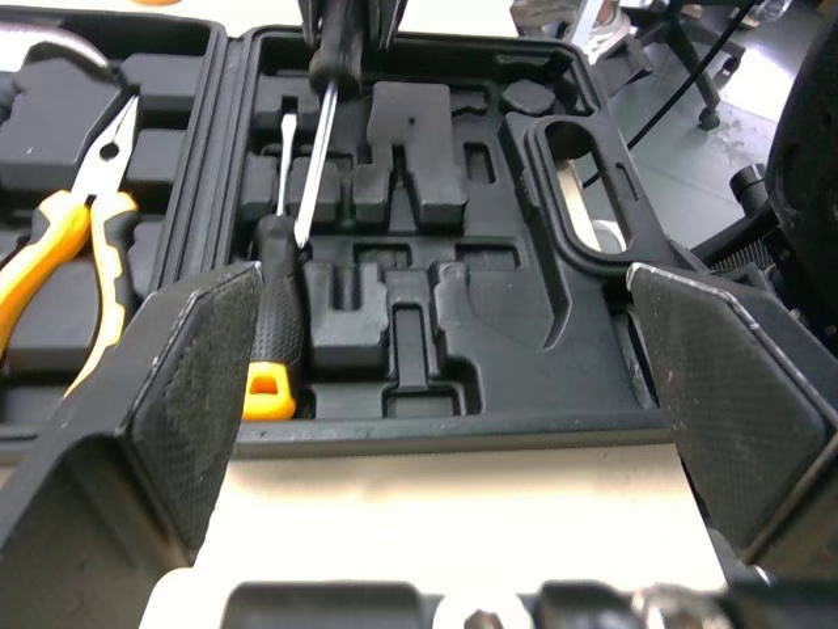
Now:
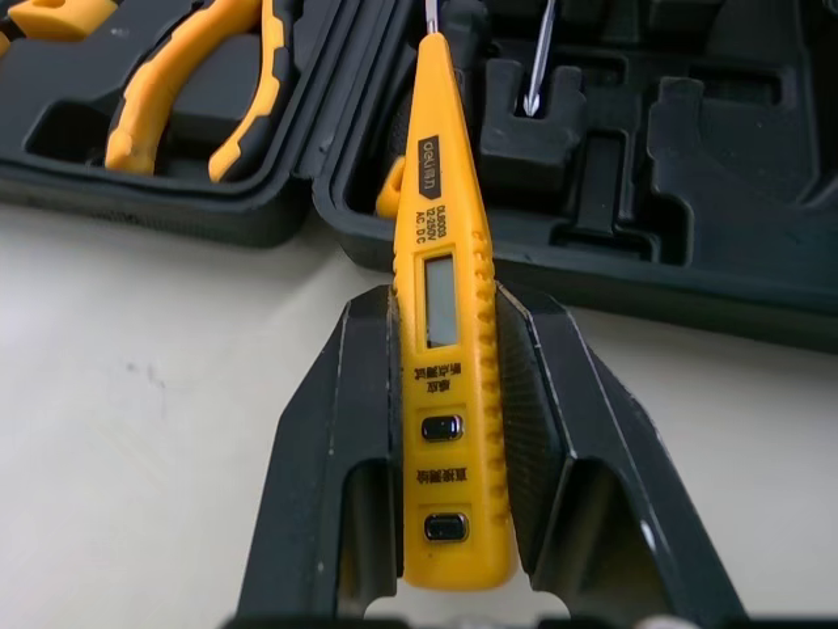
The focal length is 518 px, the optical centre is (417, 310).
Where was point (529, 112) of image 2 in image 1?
[347, 304]
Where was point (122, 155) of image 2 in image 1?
out of view
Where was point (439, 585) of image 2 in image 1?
out of view
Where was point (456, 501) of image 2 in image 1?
out of view
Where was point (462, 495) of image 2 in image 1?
out of view
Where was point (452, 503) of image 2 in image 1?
out of view
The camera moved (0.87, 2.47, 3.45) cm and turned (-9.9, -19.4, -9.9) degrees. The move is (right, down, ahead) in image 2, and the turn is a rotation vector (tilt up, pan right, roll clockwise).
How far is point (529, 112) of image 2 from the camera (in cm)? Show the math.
Same point in image 1: (347, 304)
Lens distortion: small
Corrected for the turn = (347, 304) rotated by (9.9, 19.4, 9.9) degrees = (534, 215)
Disparity in y = 215 - 112 = 103 px
Pixels from centre = 215 - 310 = -95 px
Depth = (focal length * move down - pixels from centre * move ahead) / disparity = (518 * 2.47 - (-95) * 3.45) / 103 = (1279.46 - (-327.75)) / 103 = 1607.21 / 103 = 15.6 cm
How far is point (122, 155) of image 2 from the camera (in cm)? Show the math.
Same point in image 1: out of view, so can't triangulate
Estimated depth ~ 16.7 cm
